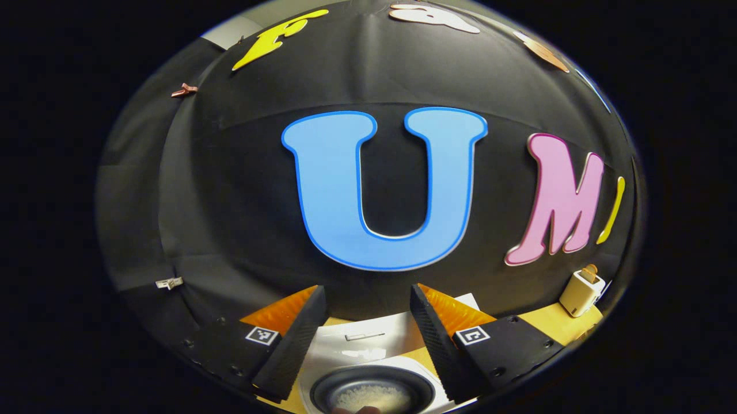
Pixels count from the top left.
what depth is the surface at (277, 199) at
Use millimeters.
The camera is 323 millimeters from the surface at (277, 199).
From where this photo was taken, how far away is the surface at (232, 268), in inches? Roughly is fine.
The depth is 16 inches.
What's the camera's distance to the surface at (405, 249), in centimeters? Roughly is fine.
I'd estimate 31 centimeters.
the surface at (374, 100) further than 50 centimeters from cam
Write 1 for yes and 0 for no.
0
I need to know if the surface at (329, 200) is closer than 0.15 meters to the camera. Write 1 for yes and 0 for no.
0
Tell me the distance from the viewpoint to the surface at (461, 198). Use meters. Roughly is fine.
It's 0.27 meters away.
